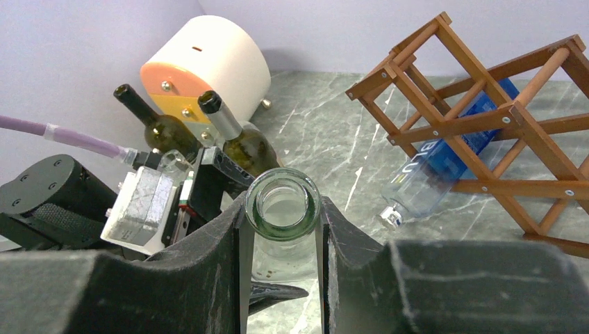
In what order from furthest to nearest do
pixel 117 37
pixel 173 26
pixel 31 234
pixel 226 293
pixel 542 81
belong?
pixel 173 26, pixel 117 37, pixel 542 81, pixel 31 234, pixel 226 293

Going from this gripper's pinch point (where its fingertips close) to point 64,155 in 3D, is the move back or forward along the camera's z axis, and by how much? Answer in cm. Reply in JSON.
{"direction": "forward", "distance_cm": 9.3}

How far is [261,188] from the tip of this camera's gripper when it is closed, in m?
0.023

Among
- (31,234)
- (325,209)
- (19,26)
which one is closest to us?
(325,209)

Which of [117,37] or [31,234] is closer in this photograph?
[31,234]

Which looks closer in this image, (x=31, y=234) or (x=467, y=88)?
(x=31, y=234)

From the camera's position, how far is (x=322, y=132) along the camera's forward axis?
687 millimetres

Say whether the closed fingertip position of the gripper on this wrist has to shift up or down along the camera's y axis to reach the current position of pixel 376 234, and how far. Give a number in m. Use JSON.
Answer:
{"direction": "down", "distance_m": 0.098}

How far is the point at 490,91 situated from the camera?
1.411 feet

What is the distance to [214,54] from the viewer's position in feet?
1.957

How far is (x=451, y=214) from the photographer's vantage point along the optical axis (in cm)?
48.8

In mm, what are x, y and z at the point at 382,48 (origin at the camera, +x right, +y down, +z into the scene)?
(188, -267, 685)

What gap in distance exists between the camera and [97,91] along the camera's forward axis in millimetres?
648

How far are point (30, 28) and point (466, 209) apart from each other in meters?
0.824

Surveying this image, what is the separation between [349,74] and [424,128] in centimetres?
39.9

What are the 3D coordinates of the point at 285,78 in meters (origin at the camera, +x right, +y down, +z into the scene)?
(-0.042, -0.243, 0.850)

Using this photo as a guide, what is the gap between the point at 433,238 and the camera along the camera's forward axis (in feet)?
1.563

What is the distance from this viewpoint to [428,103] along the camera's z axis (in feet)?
1.307

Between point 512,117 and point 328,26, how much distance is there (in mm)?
508

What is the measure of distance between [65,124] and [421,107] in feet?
2.209

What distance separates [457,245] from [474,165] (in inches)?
17.05

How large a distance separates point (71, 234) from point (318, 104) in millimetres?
597

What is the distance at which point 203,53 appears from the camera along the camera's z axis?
1.927 feet

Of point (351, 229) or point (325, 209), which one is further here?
point (325, 209)

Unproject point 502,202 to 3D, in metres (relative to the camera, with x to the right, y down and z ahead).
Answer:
(0.283, 0.052, 0.417)

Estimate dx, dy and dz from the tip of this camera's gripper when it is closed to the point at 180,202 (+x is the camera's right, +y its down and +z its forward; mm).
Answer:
(-85, 10, 79)

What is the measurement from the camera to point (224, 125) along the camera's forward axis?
40.5 cm
